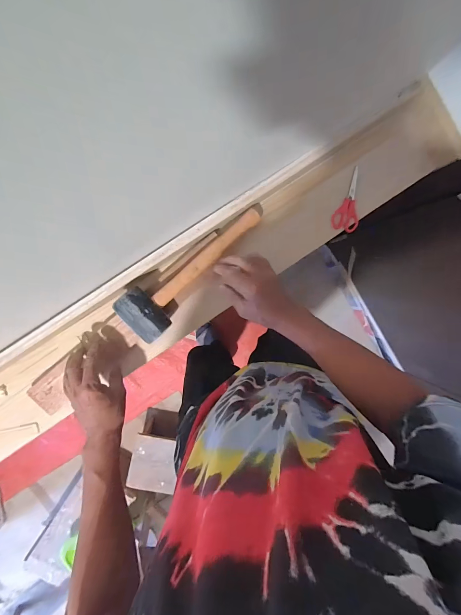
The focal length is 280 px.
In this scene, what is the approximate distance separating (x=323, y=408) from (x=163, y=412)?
1.190m

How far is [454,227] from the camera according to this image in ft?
2.844

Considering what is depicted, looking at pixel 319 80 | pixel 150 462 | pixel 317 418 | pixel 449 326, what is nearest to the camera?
pixel 317 418

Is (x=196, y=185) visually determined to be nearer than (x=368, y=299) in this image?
Yes

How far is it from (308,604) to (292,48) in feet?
2.588

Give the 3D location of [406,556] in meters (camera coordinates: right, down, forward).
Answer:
(0.101, 0.143, 0.162)

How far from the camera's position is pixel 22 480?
55.58 inches

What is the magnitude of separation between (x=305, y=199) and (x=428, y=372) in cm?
102.8

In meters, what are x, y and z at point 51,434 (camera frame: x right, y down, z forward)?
(-0.933, 0.662, 1.484)

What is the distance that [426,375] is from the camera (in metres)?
1.218

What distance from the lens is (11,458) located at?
4.480ft

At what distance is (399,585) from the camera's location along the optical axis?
5.99 inches

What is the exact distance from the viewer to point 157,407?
4.655 ft

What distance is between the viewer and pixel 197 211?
2.154 feet

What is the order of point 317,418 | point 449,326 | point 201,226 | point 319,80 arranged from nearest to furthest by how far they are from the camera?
point 317,418
point 201,226
point 319,80
point 449,326

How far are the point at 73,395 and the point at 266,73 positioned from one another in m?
0.714

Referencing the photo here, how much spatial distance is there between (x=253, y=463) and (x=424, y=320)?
112.7 cm

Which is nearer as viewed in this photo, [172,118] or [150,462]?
[172,118]

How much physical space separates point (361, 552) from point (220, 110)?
70.3 cm

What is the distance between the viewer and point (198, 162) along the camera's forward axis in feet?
1.995

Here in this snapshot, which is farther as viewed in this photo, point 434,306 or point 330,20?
point 434,306

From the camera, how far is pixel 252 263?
45.2 centimetres

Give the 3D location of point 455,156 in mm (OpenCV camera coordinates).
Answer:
(449, -301, 551)
